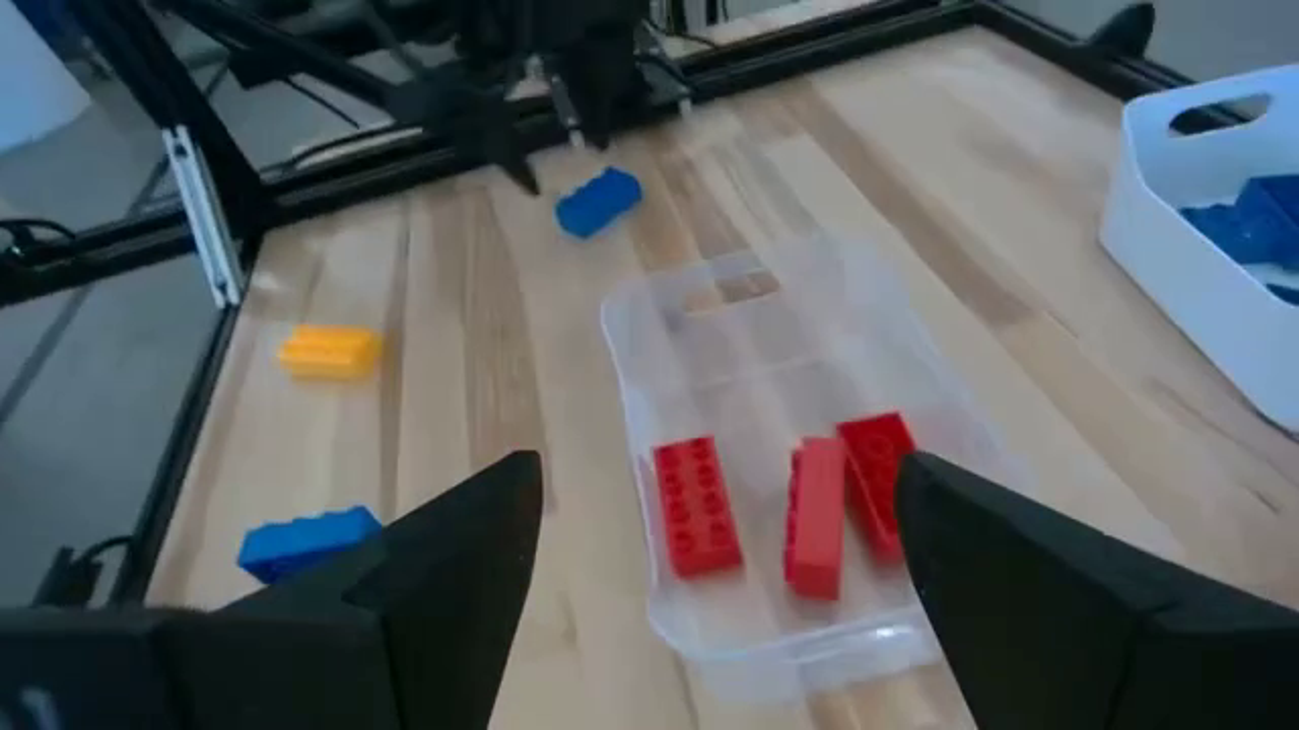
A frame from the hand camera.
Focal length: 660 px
Which way should the wrist shift in the image, left or right, to go from hovering above the red block near (x=693, y=487) to hovering above the blue brick near (x=287, y=546)? Answer in JSON. Answer: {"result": "left"}
Which way does the small red studded plastic brick near (x=877, y=436) slide in the picture if it's pulled toward the yellow block near (x=327, y=351), right or left? Answer in JSON. Answer: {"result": "left"}
Suppose the picture is mirrored top-to-bottom. Is the small red studded plastic brick near (x=877, y=436) then to the left or right of the blue brick near (x=287, y=546)? Answer in JSON. Answer: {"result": "right"}
Suppose a robot drags the yellow block near (x=327, y=351) a little to the left. Relative to the image, is that toward the centre or away from the centre? Answer in JSON. Answer: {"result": "away from the centre"}
Rejecting the object shown higher in the frame, which of the small red studded plastic brick near (x=877, y=436) or the blue brick near (x=287, y=546) would be chosen? Answer in JSON. Answer: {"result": "the blue brick"}
